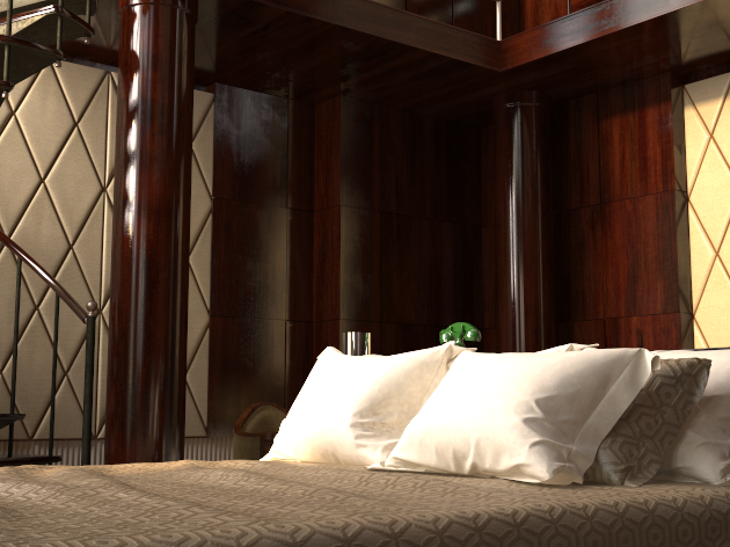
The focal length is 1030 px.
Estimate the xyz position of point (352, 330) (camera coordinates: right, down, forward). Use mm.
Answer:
(-64, 303, 5436)

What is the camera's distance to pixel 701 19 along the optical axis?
447 centimetres

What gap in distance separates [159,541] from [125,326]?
9.65 feet

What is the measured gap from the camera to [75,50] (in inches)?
192

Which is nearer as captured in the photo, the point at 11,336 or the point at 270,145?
the point at 11,336

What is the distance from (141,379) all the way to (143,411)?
123mm

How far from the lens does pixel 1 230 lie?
15.1 feet

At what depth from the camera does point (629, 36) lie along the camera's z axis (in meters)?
4.68

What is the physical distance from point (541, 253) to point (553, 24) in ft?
3.88

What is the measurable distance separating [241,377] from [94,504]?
386 cm

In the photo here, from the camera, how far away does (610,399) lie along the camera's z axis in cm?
193

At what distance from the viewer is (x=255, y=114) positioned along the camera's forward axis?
548 cm

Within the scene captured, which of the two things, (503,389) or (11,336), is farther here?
(11,336)

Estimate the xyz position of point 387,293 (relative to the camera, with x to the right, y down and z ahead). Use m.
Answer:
(0.12, 0.11, 5.61)

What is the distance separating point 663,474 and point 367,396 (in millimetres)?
653

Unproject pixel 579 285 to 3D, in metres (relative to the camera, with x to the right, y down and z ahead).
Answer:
(1.15, 0.06, 5.50)

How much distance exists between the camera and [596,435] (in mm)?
1915

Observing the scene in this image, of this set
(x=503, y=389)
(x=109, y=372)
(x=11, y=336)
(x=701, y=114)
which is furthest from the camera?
(x=701, y=114)

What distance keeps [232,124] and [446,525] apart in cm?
426

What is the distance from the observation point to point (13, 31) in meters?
3.91

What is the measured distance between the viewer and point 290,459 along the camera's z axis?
2519mm

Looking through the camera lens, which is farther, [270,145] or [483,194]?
[483,194]

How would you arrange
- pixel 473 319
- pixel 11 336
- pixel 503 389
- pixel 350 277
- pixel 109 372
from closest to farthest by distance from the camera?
1. pixel 503 389
2. pixel 109 372
3. pixel 11 336
4. pixel 350 277
5. pixel 473 319
